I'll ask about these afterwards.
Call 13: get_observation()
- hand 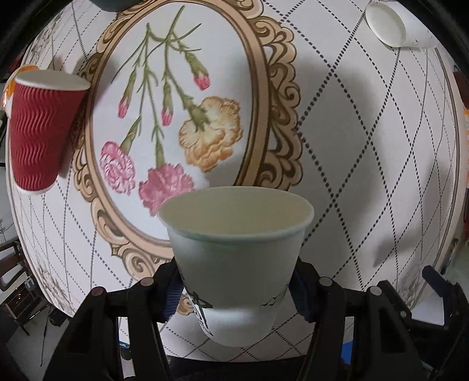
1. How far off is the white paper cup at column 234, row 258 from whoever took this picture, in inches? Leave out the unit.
2.4
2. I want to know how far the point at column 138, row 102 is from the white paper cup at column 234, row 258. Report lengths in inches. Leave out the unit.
5.4
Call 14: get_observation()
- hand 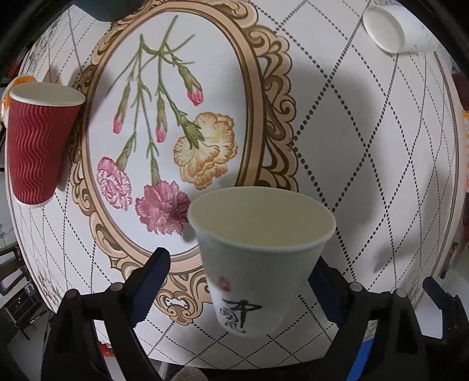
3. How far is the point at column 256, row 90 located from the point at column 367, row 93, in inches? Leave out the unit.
4.0
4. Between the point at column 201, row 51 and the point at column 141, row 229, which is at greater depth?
point at column 141, row 229
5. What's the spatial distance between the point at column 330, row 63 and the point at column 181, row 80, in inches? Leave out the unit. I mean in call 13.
4.8
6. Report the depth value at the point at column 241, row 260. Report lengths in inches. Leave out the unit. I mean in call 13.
2.4
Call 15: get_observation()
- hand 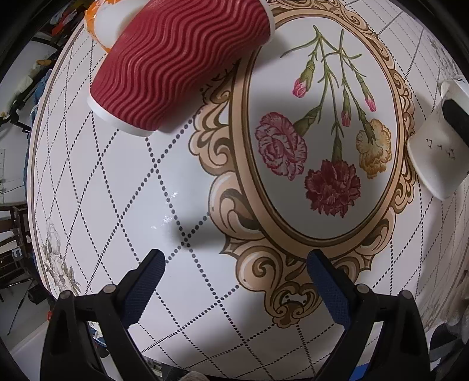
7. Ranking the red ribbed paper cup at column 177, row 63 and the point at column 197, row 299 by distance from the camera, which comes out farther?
point at column 197, row 299
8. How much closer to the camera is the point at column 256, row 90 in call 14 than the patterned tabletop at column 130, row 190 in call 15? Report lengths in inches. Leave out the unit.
0.9
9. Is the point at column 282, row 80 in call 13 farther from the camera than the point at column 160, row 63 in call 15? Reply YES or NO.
YES
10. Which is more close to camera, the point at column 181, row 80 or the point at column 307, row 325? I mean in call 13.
point at column 181, row 80
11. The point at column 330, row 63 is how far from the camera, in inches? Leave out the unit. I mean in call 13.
4.2
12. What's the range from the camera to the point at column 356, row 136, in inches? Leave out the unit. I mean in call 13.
4.7
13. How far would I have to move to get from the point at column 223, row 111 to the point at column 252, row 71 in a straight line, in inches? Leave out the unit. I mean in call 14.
1.6
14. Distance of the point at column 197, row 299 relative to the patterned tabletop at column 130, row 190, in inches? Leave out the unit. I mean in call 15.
4.6
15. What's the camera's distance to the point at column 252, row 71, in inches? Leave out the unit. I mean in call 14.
4.5
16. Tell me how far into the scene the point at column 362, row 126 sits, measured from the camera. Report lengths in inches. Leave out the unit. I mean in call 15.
4.7
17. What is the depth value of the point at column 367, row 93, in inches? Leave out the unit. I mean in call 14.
4.4
